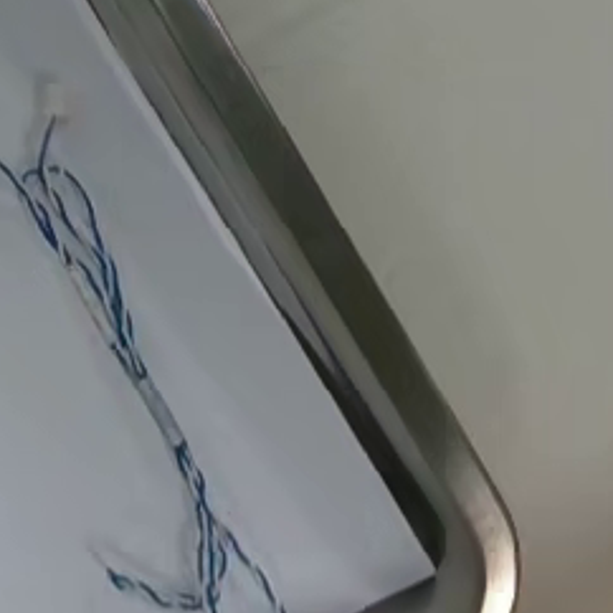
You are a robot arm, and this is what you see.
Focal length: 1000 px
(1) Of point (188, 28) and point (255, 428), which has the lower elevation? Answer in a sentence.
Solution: The one that's lower is point (255, 428).
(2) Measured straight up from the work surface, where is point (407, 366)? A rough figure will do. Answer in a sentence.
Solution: Measured up from the work surface, point (407, 366) is at 3 cm.
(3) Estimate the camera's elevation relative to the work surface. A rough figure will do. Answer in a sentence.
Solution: The camera is 27 cm above the work surface.
